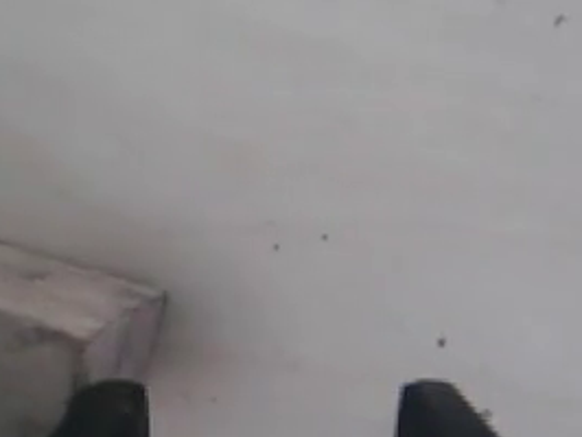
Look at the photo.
How far into the scene is the spot at pixel 502,186, counting from the camera?
0.148 meters
Estimate the camera's range to the spot at pixel 574,400.
0.149 meters
How far away does the spot at pixel 425,313 sit from the point where this was shot?
0.150 meters
